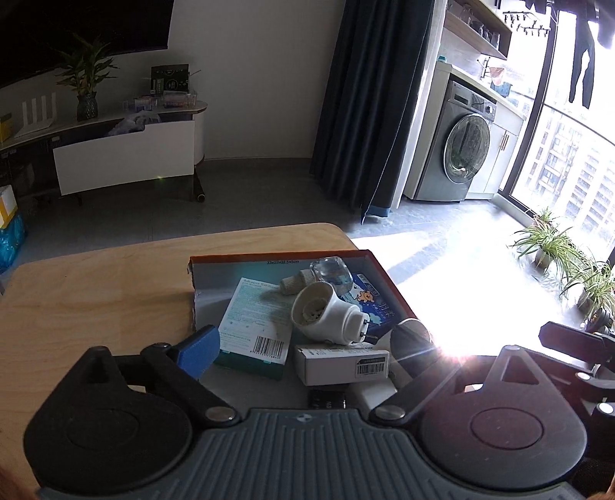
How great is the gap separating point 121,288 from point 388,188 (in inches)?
46.24

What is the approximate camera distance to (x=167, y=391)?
0.07 meters

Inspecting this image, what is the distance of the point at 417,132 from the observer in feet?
3.96

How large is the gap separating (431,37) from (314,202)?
0.98 m

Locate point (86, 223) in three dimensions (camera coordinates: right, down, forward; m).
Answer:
(-0.918, -0.165, 0.945)

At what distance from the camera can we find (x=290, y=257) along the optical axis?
0.33m

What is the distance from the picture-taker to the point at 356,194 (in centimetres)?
132.8

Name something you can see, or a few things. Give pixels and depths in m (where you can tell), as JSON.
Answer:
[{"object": "white barcode box", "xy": [342, 363], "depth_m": 0.204}, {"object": "orange-rimmed cardboard box", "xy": [382, 279]}, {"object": "clear small bottle", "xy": [333, 273]}, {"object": "blue packet", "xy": [375, 304]}, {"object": "teal-white carton", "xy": [256, 323]}, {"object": "wooden table", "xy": [96, 284], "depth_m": 0.291}]

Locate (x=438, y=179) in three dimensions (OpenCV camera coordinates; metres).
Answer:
(0.824, -0.517, 1.599)

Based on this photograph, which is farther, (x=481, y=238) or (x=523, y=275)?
(x=481, y=238)

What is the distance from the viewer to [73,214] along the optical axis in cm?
97.3

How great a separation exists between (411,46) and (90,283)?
4.044 feet

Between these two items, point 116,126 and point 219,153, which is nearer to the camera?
point 116,126

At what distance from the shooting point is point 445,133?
1.39 meters

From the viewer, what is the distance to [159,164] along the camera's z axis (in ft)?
3.05

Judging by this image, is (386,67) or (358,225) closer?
(386,67)

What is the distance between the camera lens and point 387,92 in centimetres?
102.1

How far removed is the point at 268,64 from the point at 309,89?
27.8cm
